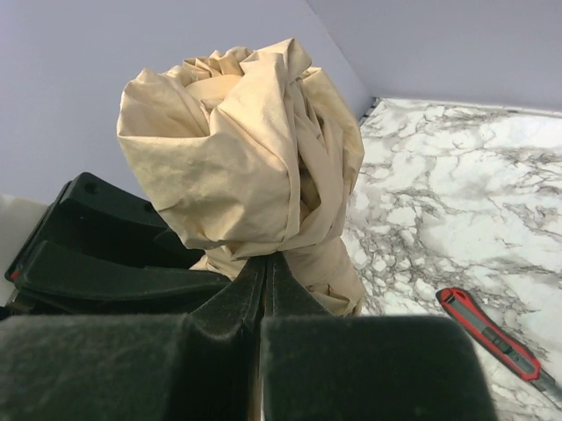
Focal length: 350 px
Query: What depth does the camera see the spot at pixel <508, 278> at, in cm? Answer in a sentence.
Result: The camera is separated from the spot at pixel <508, 278> by 45.0 cm.
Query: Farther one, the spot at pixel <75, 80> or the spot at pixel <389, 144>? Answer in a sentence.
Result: Ranking the spot at pixel <75, 80> and the spot at pixel <389, 144> by depth, the farther comes out as the spot at pixel <389, 144>.
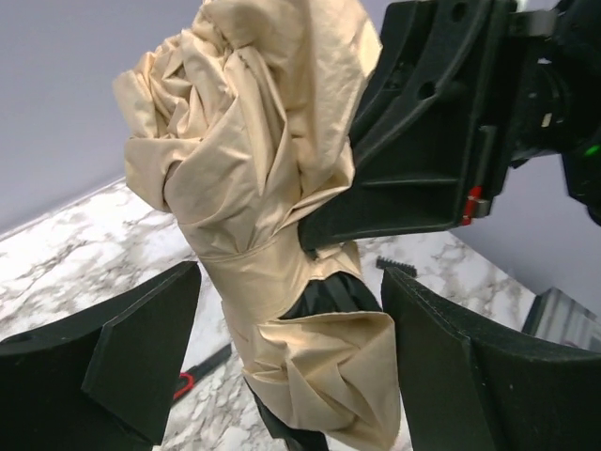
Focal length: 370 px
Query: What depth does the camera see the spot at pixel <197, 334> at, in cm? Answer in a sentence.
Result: The camera is separated from the spot at pixel <197, 334> by 52.5 cm.
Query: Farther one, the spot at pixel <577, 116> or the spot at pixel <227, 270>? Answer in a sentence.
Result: Ranking the spot at pixel <577, 116> and the spot at pixel <227, 270> by depth, the farther comes out as the spot at pixel <577, 116>.
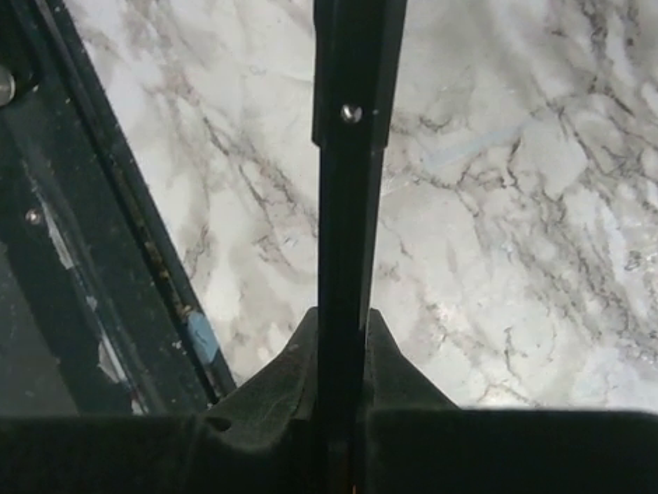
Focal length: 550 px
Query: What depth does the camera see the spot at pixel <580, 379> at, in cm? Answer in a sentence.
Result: The camera is separated from the spot at pixel <580, 379> by 31.2 cm.
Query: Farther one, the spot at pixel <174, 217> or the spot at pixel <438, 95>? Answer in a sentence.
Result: Ranking the spot at pixel <174, 217> and the spot at pixel <438, 95> by depth, the farther comes out as the spot at pixel <174, 217>.
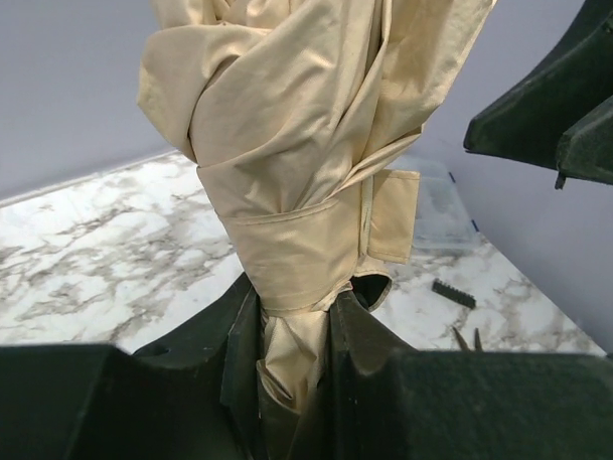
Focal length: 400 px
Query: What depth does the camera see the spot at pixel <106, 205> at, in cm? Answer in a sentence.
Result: The camera is separated from the spot at pixel <106, 205> by 57.2 cm.
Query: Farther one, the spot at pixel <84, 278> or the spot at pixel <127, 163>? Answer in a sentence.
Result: Ranking the spot at pixel <84, 278> and the spot at pixel <127, 163> by depth, the farther comes out as the spot at pixel <127, 163>.
